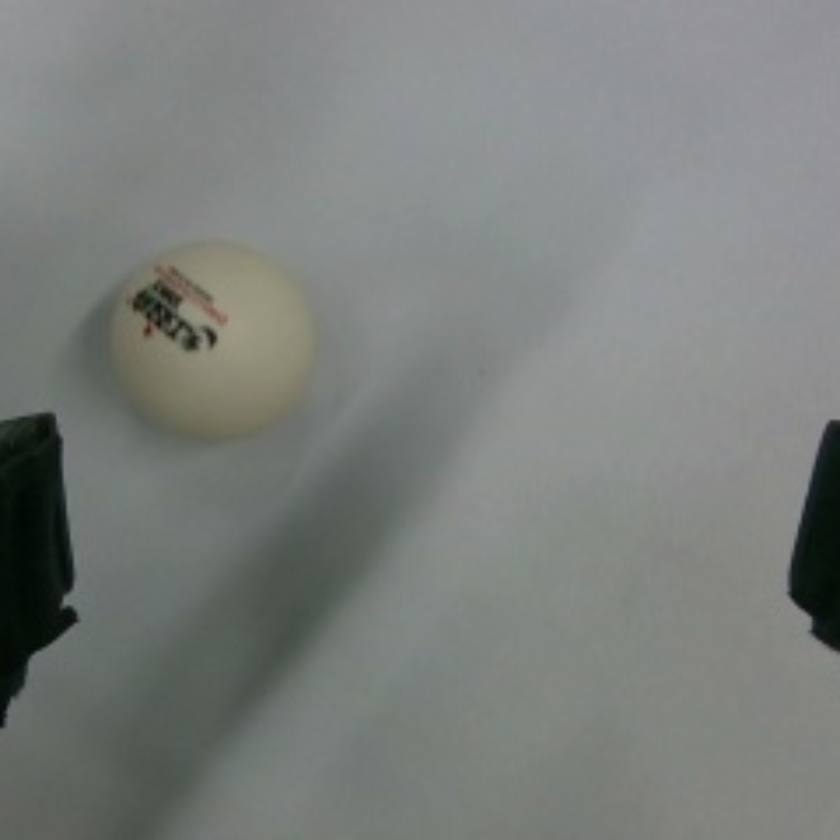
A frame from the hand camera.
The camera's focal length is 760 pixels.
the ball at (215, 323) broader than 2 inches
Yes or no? no
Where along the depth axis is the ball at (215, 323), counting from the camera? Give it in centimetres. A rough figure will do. 13
